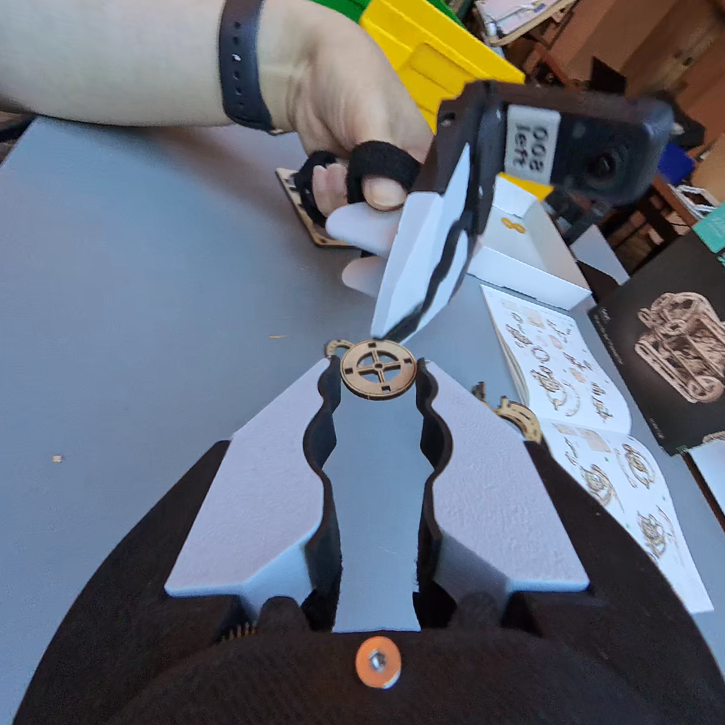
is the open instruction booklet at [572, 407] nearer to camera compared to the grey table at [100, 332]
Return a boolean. false
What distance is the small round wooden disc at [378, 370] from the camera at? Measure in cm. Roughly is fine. I'd say 15 cm.
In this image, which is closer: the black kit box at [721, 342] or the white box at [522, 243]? The black kit box is in front.
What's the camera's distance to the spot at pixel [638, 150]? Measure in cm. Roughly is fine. 19 cm from the camera.
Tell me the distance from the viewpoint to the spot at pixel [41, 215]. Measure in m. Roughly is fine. Roughly 0.22 m.
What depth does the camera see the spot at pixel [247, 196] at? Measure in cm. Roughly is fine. 31 cm or so.
